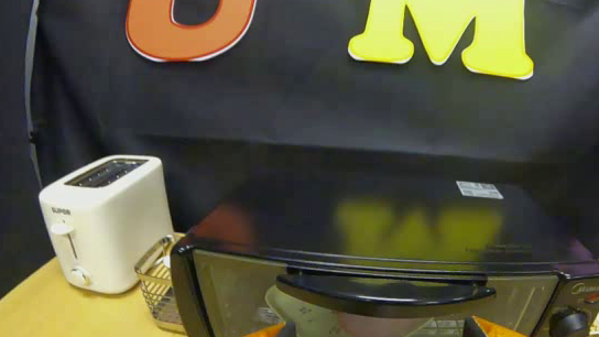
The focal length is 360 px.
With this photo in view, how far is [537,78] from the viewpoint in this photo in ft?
1.67

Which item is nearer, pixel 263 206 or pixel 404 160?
pixel 263 206

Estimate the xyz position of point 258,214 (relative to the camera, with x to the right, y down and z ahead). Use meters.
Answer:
(-0.035, 0.042, 0.286)

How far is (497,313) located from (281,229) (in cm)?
16.9

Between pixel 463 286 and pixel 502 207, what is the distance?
0.15 meters

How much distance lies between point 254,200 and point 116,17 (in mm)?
586

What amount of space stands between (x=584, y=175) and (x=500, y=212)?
450 millimetres

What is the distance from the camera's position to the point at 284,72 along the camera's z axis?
58.7 cm

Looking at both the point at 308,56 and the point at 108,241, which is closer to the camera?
the point at 108,241

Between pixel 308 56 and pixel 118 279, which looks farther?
pixel 308 56

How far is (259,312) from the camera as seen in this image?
236mm

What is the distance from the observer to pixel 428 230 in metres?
0.25

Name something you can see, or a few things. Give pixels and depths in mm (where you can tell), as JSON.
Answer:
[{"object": "pale square plate", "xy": [347, 332]}, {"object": "white two-slot toaster", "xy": [105, 223], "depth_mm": 391}, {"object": "round light-wood table", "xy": [17, 326]}, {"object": "small wire basket", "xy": [162, 293]}, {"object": "black electric oven", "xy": [391, 293], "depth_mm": 181}]

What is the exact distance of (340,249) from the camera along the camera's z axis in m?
0.23

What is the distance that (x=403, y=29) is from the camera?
21.26 inches

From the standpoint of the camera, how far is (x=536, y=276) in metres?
0.18

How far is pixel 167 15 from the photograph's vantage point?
0.58 metres

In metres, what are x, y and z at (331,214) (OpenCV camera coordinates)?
(0.026, 0.043, 0.287)
